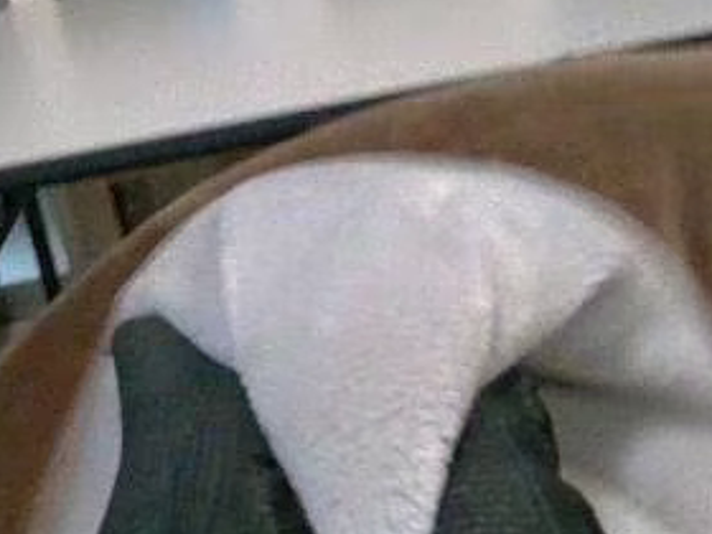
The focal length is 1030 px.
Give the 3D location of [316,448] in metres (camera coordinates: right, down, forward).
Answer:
(-0.003, 0.011, 0.064)

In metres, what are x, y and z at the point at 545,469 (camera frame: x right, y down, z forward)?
(0.011, 0.012, 0.064)

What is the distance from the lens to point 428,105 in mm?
616

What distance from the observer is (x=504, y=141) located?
1.945 feet

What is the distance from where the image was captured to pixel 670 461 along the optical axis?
107 mm

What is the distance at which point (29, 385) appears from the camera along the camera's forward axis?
50.9cm

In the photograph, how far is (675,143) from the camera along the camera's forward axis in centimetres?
57.7

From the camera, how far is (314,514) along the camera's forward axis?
0.06 metres

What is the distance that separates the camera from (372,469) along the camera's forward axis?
0.06m

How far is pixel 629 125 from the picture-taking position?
1.926 ft

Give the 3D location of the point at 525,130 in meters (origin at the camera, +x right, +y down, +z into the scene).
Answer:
(0.093, -0.077, 0.594)

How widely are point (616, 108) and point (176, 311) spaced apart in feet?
1.79

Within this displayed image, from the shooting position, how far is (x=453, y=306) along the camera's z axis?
0.07m
